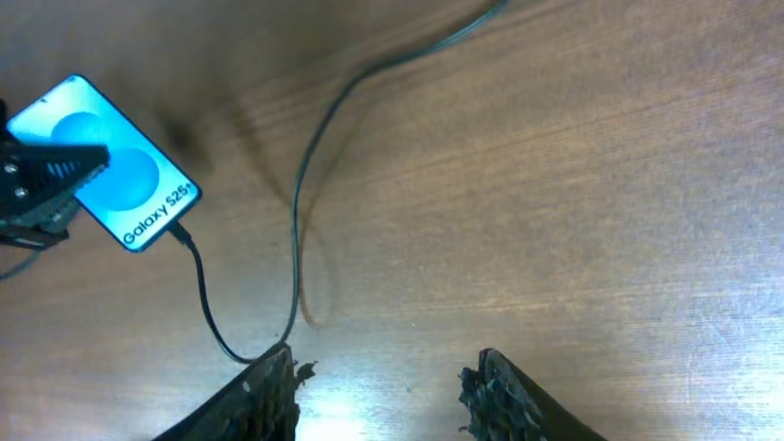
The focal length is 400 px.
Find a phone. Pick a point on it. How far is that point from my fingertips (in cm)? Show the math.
Where the fingertips would meet: at (387, 366), depth ≈ 9.5 cm
Phone: at (142, 191), depth ≈ 33.2 cm
Forward = object depth − fingertip depth = 33.2 − 9.5 = 23.7 cm
Right of the fingertips ≈ -20.7 cm
Down from the fingertips ≈ -5.9 cm
Straight-line distance = √(forward² + right² + down²) = √(23.7² + (-20.7)² + (-5.9)²) = 32.0 cm
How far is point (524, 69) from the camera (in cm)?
25.9
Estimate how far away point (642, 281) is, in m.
0.24
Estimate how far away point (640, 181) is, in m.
0.23
